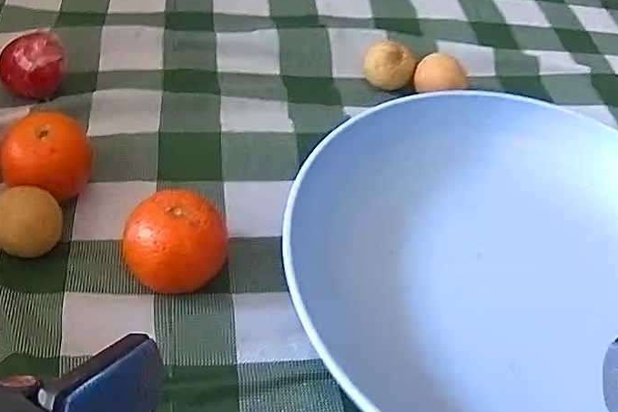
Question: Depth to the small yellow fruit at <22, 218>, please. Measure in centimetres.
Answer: 21.9 cm

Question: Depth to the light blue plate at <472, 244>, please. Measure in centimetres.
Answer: 28.0 cm

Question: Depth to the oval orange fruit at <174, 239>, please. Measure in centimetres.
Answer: 22.3 cm

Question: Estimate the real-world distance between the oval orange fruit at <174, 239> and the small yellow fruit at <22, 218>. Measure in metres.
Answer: 0.059 m

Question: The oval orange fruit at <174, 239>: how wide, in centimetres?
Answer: 3.8 cm

